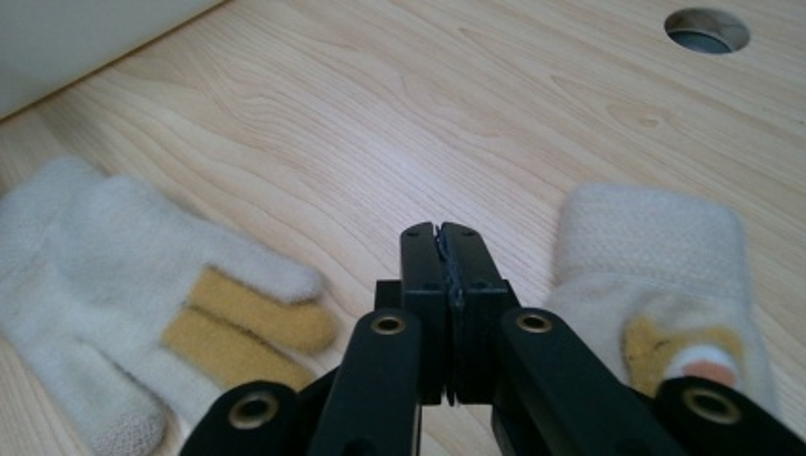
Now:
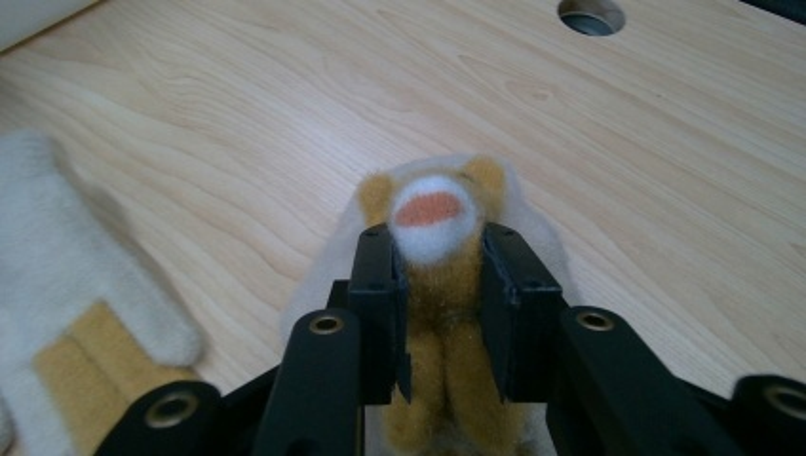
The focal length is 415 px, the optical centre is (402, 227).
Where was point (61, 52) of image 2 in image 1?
[145, 71]
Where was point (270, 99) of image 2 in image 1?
[345, 120]
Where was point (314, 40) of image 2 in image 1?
[392, 60]
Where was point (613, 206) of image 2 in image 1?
[750, 255]
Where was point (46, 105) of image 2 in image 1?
[126, 123]
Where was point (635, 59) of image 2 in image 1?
[767, 80]
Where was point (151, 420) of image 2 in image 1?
on the gripper
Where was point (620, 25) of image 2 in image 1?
[743, 42]
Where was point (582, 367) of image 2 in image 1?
on the gripper
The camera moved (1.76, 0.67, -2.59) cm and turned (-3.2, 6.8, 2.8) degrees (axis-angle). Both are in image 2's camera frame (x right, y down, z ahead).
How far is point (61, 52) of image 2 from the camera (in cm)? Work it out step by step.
Same point in image 1: (145, 71)
Lens distortion: small
Without the rotation = (145, 71) rotated by (3.2, -6.8, -2.8) degrees = (55, 44)
Parallax in y = 44 − 52 = -8 px, too small to triangulate
Depth by eye ≈ 28.4 cm
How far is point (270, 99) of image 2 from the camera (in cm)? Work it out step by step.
Same point in image 1: (345, 120)
Lens distortion: small
Without the rotation = (345, 120) rotated by (3.2, -6.8, -2.8) degrees = (286, 96)
Parallax in x = 286 − 270 = 16 px
Pixels from centre = 286 − 402 = -116 px
Depth = (focal length × move right − pixels from centre × move ahead) / parallax = (415 × 1.76 − (-116) × (-2.59)) / 16 = (730.4 − 300.44) / 16 = 429.96 / 16 = 26.9 cm
